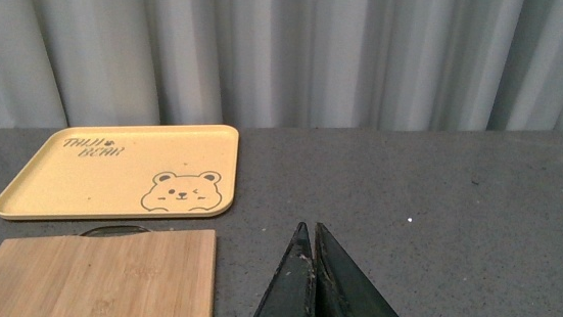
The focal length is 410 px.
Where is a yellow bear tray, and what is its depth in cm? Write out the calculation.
Pixel: (167, 170)
Endpoints: (19, 174), (235, 170)
Span in the image = sqrt((235 - 19)^2 + (174 - 170)^2) = 216 px
Actual span ≈ 31.7 cm
Depth = focal length * actual span / span in the image = 410 * 31.7 / 216 = 60.2 cm
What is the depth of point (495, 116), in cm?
72.7
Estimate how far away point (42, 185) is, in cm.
58.0
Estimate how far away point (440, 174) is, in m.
0.594
